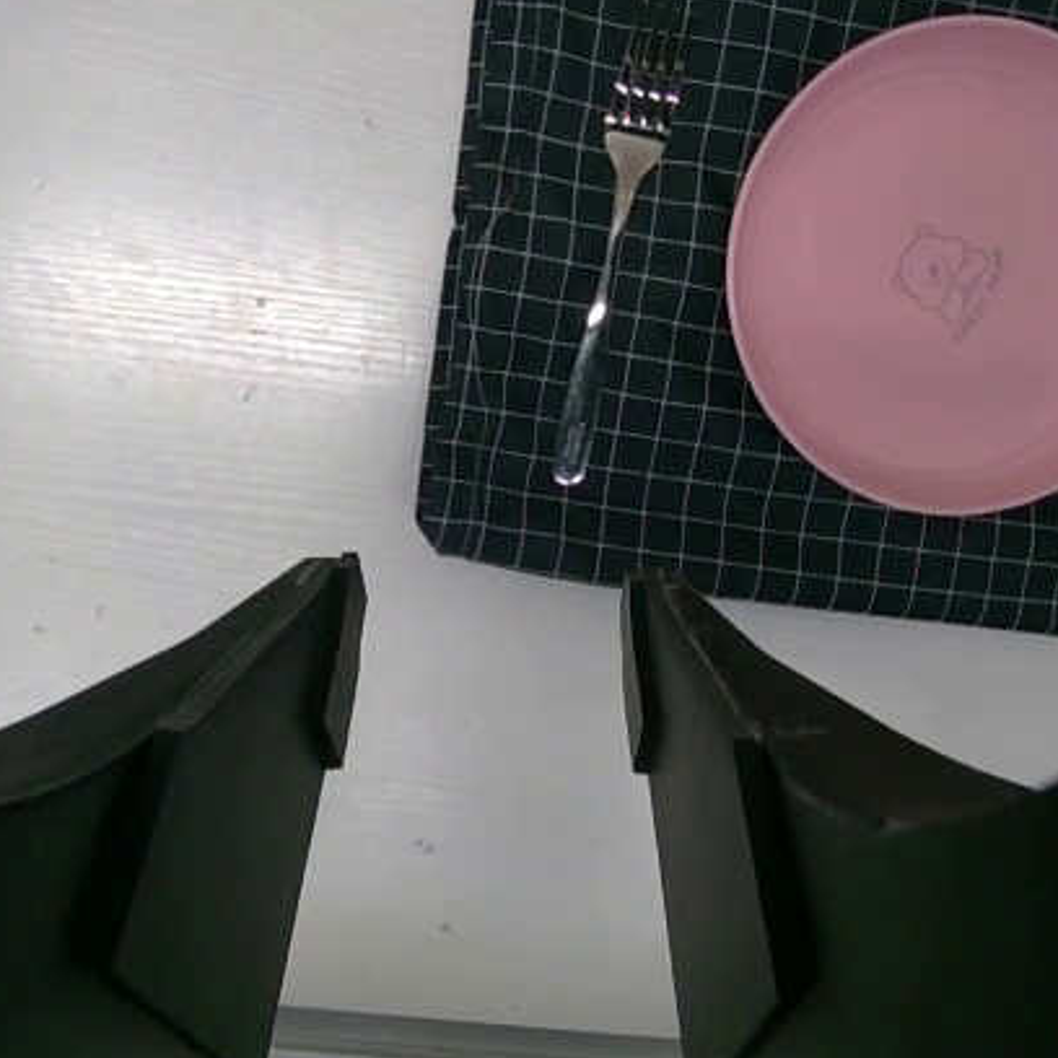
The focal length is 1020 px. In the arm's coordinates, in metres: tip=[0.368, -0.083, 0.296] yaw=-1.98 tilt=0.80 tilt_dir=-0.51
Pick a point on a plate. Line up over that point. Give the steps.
Plate: at (960, 250)
Spot straight below the gripper: (443, 458)
Gap right in the picture ≈ 0.219 m
Gap up in the picture ≈ 0.090 m
Picture right, in the arm's axes = (cos(yaw), sin(yaw)) = (cos(-1.98), sin(-1.98)) = (-0.398, -0.917)
Picture up, in the arm's axes = (-sin(yaw), cos(yaw)) = (0.917, -0.398)
Move = gap right * picture right + gap up * picture up = 0.219 * (-0.398, -0.917) + 0.090 * (0.917, -0.398) = (-0.005, -0.237) m
New position = tip + move = (0.368, -0.083) + (-0.005, -0.237) = (0.363, -0.320) m
Distance to move = sqrt((-0.005)^2 + (-0.237)^2) = 0.237 m
Lined up before moving (within 0.02 m)? 0.237 >= 0.02, so no
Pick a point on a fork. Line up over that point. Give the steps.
Fork: at (649, 76)
Spot straight below the gripper: (443, 458)
Gap right in the picture ≈ 0.082 m
Gap up in the picture ≈ 0.155 m
Picture right, in the arm's axes = (cos(yaw), sin(yaw)) = (cos(-1.98), sin(-1.98)) = (-0.398, -0.917)
Picture up, in the arm's axes = (-sin(yaw), cos(yaw)) = (0.917, -0.398)
Move = gap right * picture right + gap up * picture up = 0.082 * (-0.398, -0.917) + 0.155 * (0.917, -0.398) = (0.109, -0.137) m
New position = tip + move = (0.368, -0.083) + (0.109, -0.137) = (0.477, -0.220) m
Distance to move = sqrt(0.109^2 + (-0.137)^2) = 0.175 m
Lined up before moving (within 0.02 m)? 0.175 >= 0.02, so no
